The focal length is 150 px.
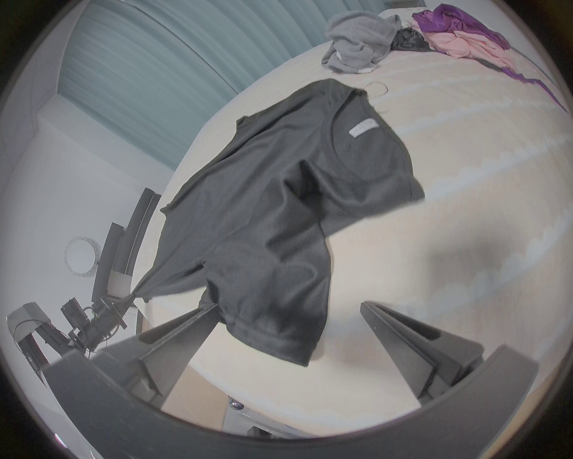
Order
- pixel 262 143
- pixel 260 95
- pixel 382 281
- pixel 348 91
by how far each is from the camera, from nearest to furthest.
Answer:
pixel 382 281 < pixel 348 91 < pixel 262 143 < pixel 260 95

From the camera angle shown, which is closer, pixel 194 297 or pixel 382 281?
pixel 382 281

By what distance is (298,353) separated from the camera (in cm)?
9.0

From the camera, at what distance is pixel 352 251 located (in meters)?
0.109

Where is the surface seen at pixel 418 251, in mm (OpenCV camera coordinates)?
(89, 14, 83)

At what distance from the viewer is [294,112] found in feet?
0.755

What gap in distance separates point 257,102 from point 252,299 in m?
0.582

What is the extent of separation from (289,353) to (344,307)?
0.169 ft

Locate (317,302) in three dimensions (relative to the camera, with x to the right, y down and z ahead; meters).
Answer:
(0.022, 0.052, 0.103)

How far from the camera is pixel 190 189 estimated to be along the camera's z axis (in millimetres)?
374

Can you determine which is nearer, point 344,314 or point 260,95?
point 344,314

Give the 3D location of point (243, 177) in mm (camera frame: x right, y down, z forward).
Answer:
(-67, -82, 230)

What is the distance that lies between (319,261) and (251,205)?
0.379 ft

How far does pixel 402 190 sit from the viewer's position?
93mm

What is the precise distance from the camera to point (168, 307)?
22.6 cm

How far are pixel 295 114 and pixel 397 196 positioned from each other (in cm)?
22.5

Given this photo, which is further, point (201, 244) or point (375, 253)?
point (201, 244)

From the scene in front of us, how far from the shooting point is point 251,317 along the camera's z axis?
0.382 feet

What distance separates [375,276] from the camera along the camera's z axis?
9.3 centimetres

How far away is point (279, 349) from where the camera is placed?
96 millimetres

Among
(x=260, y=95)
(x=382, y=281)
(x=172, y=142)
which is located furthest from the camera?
(x=172, y=142)

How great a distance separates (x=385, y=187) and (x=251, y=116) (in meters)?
0.307
